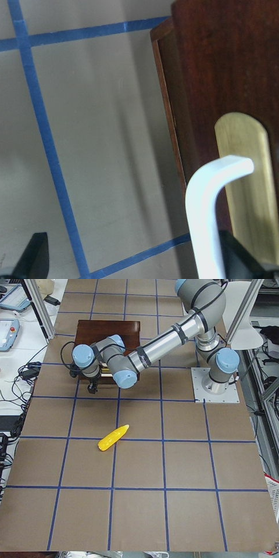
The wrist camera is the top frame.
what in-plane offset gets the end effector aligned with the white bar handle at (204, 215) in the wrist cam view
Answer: Right 3.5 centimetres, then up 2.4 centimetres
